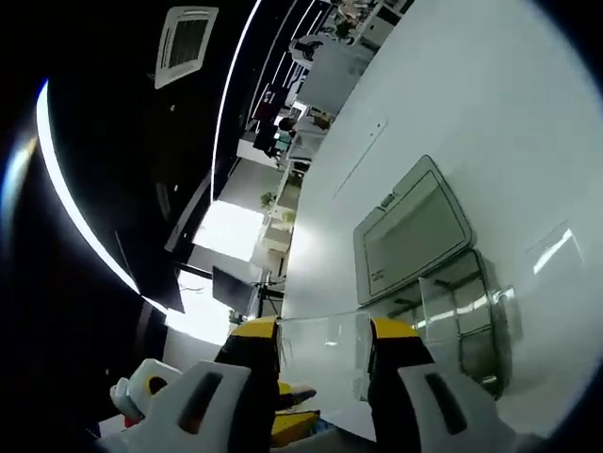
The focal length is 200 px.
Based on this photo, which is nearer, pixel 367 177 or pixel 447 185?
pixel 447 185

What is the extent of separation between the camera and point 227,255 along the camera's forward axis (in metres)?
4.537

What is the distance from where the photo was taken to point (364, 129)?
51.9 cm

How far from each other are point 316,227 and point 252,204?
191.51 inches

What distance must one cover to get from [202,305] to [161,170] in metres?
2.795

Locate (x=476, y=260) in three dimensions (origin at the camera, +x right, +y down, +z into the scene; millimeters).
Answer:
(113, 22, 106)

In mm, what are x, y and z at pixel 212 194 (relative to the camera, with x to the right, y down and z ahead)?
(-2914, -968, 4934)

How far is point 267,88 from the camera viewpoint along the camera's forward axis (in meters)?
2.480

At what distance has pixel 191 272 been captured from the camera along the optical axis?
90.6 centimetres

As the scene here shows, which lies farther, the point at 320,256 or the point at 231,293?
the point at 231,293

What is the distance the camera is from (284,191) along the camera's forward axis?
14.019ft

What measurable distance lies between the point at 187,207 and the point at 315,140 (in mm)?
3705

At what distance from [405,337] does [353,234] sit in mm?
226

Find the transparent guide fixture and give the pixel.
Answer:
(462, 311)

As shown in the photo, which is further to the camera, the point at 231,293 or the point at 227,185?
the point at 227,185

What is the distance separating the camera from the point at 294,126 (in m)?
2.096

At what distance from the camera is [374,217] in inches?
10.45

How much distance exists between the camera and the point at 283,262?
4750 millimetres
